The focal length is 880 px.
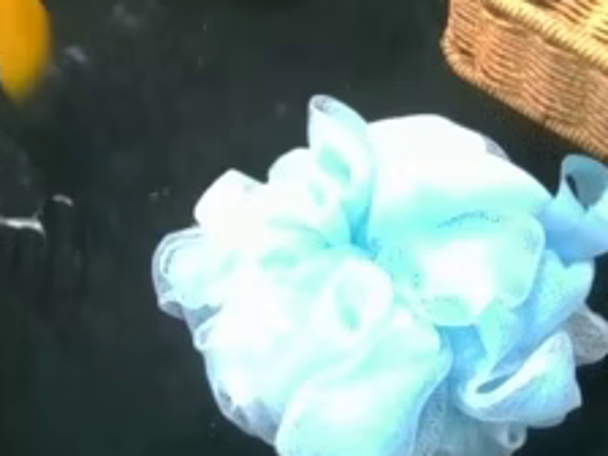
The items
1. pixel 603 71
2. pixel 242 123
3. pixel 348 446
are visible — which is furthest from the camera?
pixel 242 123

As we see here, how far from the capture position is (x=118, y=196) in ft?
1.38

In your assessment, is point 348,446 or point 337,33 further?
point 337,33

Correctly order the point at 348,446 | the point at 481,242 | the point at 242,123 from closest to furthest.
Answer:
1. the point at 348,446
2. the point at 481,242
3. the point at 242,123

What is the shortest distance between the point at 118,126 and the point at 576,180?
22.3 cm

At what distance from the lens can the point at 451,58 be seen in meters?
0.43

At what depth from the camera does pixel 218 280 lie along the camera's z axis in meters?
0.31

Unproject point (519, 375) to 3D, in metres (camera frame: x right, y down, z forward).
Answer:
(0.068, 0.046, 0.288)

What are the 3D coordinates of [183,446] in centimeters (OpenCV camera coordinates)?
(-4.9, 8.7, 36.2)

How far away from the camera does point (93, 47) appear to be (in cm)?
46.7

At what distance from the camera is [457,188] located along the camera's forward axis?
0.962 ft

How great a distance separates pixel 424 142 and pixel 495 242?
0.145 feet

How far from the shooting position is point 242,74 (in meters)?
0.45

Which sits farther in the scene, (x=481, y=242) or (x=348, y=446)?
(x=481, y=242)

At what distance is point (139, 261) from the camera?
0.40 meters

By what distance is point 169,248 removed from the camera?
0.32m

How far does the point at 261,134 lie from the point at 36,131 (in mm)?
119

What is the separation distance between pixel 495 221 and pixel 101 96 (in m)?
0.24

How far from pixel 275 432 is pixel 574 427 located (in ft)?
0.40

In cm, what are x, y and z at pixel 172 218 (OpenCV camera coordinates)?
(-6.2, -0.5, 41.2)

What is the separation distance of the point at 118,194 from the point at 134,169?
15 mm

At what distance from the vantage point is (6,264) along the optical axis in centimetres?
41.1
